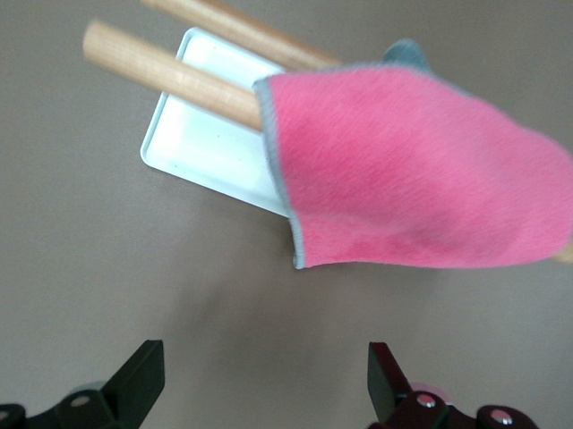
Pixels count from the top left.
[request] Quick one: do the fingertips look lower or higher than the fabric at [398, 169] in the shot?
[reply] lower
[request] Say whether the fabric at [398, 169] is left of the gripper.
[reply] no
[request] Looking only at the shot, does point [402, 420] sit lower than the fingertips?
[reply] yes
